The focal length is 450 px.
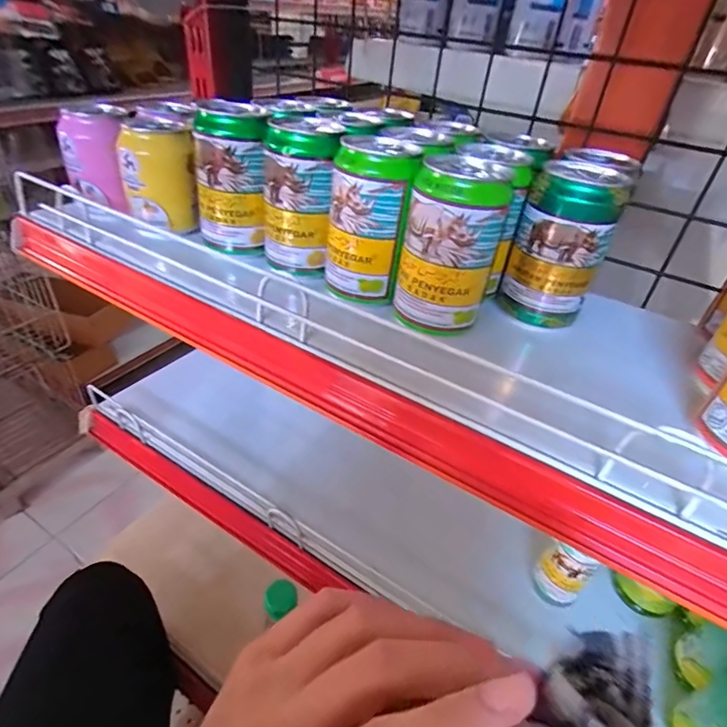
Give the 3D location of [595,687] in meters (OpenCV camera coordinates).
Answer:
(0.067, 0.094, 0.131)

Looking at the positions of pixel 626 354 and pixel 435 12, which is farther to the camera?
pixel 435 12

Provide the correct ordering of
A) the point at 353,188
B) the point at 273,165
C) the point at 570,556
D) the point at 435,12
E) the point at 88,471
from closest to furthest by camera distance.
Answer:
the point at 353,188, the point at 273,165, the point at 570,556, the point at 435,12, the point at 88,471

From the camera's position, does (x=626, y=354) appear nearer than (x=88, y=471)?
Yes

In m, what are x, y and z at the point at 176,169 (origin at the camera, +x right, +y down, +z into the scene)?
(-0.169, -0.176, 0.409)

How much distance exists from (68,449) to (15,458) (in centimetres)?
12.4

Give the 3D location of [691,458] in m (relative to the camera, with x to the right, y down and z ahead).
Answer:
(0.154, 0.044, 0.212)

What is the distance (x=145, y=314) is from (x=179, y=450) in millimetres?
204

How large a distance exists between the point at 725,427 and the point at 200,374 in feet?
1.86

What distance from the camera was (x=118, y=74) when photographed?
4.146 ft

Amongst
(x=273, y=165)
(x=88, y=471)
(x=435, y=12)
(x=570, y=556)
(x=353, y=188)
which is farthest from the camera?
(x=88, y=471)

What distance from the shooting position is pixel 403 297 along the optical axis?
0.33 metres

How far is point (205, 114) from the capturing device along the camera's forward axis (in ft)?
1.13

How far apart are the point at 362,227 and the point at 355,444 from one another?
0.34 m

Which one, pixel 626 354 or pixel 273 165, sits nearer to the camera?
pixel 273 165

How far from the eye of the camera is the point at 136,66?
1359mm

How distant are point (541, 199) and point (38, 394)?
139.6cm

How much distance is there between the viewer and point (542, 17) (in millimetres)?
424

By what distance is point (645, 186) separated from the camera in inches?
16.25

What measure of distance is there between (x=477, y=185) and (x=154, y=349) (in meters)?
1.42

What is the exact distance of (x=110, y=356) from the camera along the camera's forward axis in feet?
4.34

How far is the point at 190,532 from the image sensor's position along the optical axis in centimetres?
79.4

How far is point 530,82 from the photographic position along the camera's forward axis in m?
0.44
